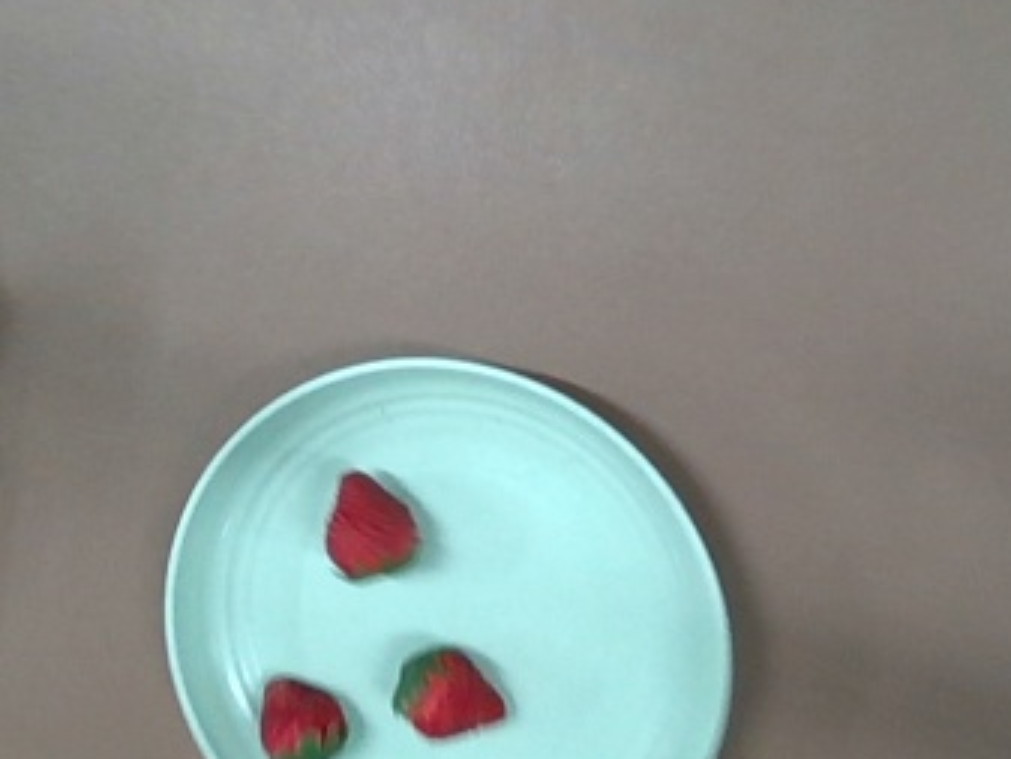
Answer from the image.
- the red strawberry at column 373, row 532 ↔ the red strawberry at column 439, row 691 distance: 6 centimetres.
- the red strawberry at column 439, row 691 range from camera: 40 centimetres.
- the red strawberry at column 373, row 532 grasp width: 3 centimetres.
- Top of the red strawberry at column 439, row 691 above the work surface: 3 centimetres.
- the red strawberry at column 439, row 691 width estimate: 3 centimetres.
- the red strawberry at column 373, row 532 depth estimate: 39 centimetres.
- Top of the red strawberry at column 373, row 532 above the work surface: 2 centimetres.
